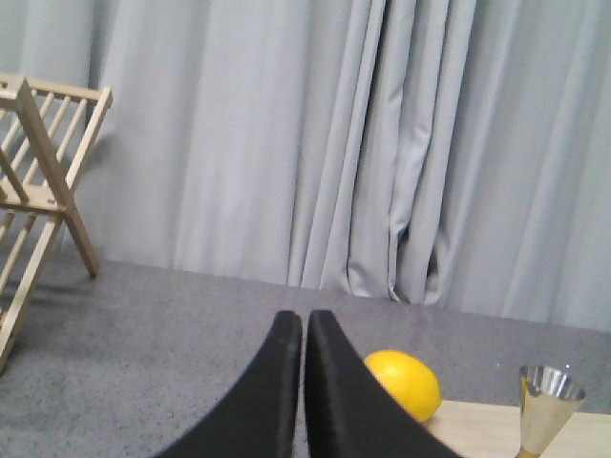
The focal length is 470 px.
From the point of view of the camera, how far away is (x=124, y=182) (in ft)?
2.518

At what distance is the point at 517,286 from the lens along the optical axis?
0.875m

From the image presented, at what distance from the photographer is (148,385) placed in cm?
48.3

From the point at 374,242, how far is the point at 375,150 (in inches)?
6.34

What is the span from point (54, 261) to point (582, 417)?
0.759 meters

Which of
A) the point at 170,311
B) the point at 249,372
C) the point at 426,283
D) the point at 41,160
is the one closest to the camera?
the point at 249,372

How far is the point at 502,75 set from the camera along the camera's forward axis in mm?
774

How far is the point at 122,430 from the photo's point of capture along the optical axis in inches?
16.32

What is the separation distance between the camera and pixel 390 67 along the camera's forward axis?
75.2 centimetres

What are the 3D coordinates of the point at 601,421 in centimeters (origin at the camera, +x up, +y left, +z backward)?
(-24.1, -33.8, -54.1)

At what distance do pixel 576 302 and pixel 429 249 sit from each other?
1.059 feet

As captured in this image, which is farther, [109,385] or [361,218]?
[361,218]

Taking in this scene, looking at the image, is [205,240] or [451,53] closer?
[451,53]

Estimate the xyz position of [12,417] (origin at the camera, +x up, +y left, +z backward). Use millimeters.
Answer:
(-178, 251, -406)

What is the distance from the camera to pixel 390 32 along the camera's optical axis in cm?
74.5

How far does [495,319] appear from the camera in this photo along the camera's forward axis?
0.857 m

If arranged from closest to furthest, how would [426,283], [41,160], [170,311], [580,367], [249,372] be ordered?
[249,372] < [41,160] < [170,311] < [580,367] < [426,283]

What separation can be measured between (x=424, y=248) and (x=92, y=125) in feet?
1.836

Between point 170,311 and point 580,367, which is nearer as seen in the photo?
point 170,311

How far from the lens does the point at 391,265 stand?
83.1cm

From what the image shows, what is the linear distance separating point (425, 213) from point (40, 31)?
660 mm

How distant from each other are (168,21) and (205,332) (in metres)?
0.461

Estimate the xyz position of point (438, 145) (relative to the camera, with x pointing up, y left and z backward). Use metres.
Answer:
(0.107, -0.220, -0.783)
